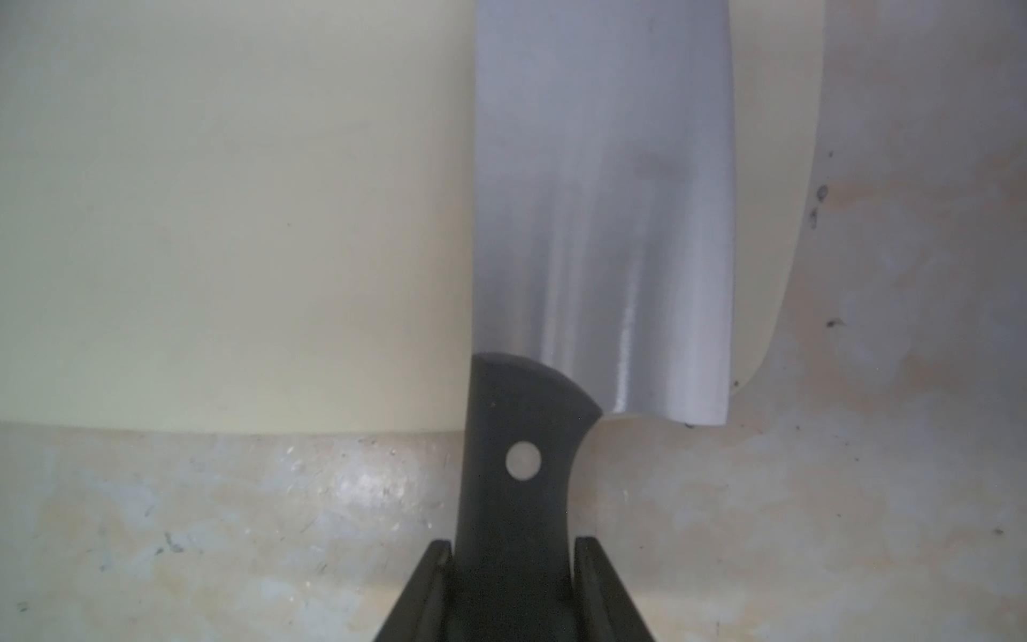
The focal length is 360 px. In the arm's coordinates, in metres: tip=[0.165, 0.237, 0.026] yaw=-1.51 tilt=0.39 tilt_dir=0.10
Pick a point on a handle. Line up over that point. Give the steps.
Handle: at (511, 596)
Where the gripper would land: (511, 536)
Offset right in the picture ≈ 0.000 m
Offset up in the picture ≈ 0.002 m
Picture right, in the arm's axes = (cos(yaw), sin(yaw)) = (cos(-1.51), sin(-1.51)) = (0.061, -0.998)
Picture up, in the arm's axes = (-sin(yaw), cos(yaw)) = (0.998, 0.061)
Move = offset right × picture right + offset up × picture up = 0.000 × (0.061, -0.998) + 0.002 × (0.998, 0.061) = (0.002, 0.000) m
Goal = tip + move = (0.165, 0.237) + (0.002, 0.000) = (0.167, 0.237) m
Length of the move = √(0.002² + 0.000²) = 0.002 m
Lined up already (within 0.02 m)? 0.002 < 0.02, so yes
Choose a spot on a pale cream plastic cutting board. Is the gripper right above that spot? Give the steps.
Pale cream plastic cutting board: at (237, 148)
Where the gripper would land: (511, 536)
Offset right in the picture ≈ -0.075 m
Offset up in the picture ≈ 0.096 m
Picture right, in the arm's axes = (cos(yaw), sin(yaw)) = (cos(-1.51), sin(-1.51)) = (0.061, -0.998)
Picture up, in the arm's axes = (-sin(yaw), cos(yaw)) = (0.998, 0.061)
Move = offset right × picture right + offset up × picture up = -0.075 × (0.061, -0.998) + 0.096 × (0.998, 0.061) = (0.091, 0.081) m
Goal = tip + move = (0.165, 0.237) + (0.091, 0.081) = (0.256, 0.318) m
Length of the move = √(0.091² + 0.081²) = 0.122 m
Lined up (within 0.02 m)? 0.122 ≥ 0.02, so no
